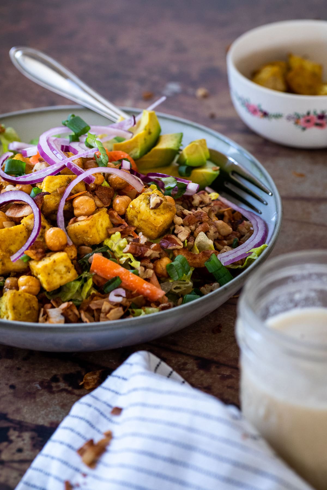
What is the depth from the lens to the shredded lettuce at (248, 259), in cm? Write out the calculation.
Opposite edges: (229, 268), (266, 243)
True size across the line of sight ~ 2.4 cm
Size in the image = sqrt((266 - 229)**2 + (268 - 243)**2) = 45 px
Focal length ~ 910 px
Distance from the camera = focal length * true size / size in the image = 910 * 2.4 / 45 = 48.5 cm
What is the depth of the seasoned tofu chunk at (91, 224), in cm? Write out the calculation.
Opposite edges: (71, 240), (110, 221)
True size across the line of sight ~ 2.2 cm
Size in the image = sqrt((110 - 71)**2 + (240 - 221)**2) = 43 px
Distance from the camera = focal length * true size / size in the image = 910 * 2.2 / 43 = 46.6 cm
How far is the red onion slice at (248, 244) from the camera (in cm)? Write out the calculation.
Opposite edges: (224, 198), (224, 266)
True size across the line of sight ~ 3.7 cm
Size in the image = 266 - 198 = 68 px
Distance from the camera = focal length * true size / size in the image = 910 * 3.7 / 68 = 49.5 cm
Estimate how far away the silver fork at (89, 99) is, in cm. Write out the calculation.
Opposite edges: (10, 49), (261, 212)
True size across the line of sight ~ 20.0 cm
Size in the image = sqrt((261 - 10)**2 + (212 - 49)**2) = 299 px
Distance from the camera = focal length * true size / size in the image = 910 * 20.0 / 299 = 60.9 cm
